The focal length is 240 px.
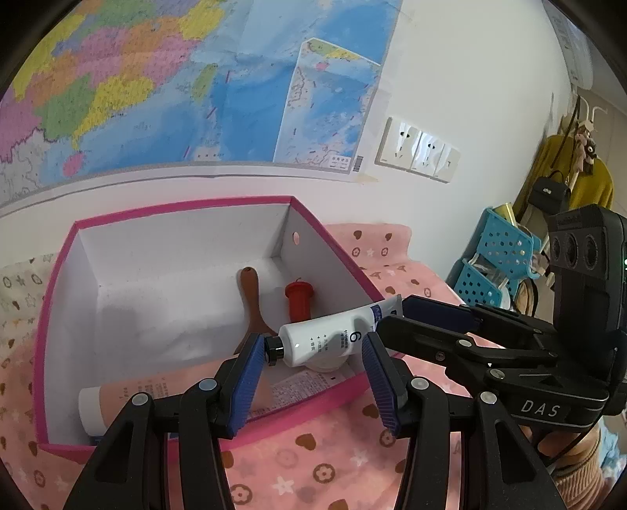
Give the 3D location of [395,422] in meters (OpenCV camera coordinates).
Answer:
(0.025, 0.046, 0.063)

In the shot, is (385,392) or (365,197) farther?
(365,197)

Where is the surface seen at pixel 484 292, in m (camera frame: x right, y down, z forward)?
(0.610, 0.060, 0.711)

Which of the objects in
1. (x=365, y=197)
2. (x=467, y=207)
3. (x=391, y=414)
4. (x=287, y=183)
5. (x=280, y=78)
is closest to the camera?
(x=391, y=414)

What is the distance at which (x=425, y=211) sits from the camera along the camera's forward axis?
51.4 cm

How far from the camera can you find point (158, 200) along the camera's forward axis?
0.824 ft

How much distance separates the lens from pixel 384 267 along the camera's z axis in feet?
1.487

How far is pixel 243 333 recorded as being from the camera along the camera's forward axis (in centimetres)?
26.0

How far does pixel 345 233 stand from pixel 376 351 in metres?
0.329

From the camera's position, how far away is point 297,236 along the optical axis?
1.051 feet

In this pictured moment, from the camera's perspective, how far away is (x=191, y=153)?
236 mm

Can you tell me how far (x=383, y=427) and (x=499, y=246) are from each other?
754mm

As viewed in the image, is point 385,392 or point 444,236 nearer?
point 385,392

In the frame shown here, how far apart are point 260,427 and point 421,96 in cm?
49.4

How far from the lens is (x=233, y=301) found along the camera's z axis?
0.288 m

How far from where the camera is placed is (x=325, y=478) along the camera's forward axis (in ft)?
0.535

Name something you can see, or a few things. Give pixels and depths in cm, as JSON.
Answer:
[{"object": "open pink box", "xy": [184, 206], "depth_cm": 24.2}, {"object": "pink tube", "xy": [157, 388], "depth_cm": 14.0}, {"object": "wooden-handled brush", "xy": [251, 298], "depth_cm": 28.7}, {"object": "white tube", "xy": [325, 337], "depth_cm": 12.8}, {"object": "red ribbed handle", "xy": [300, 300], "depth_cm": 28.7}]

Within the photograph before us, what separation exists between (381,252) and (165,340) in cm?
41.4
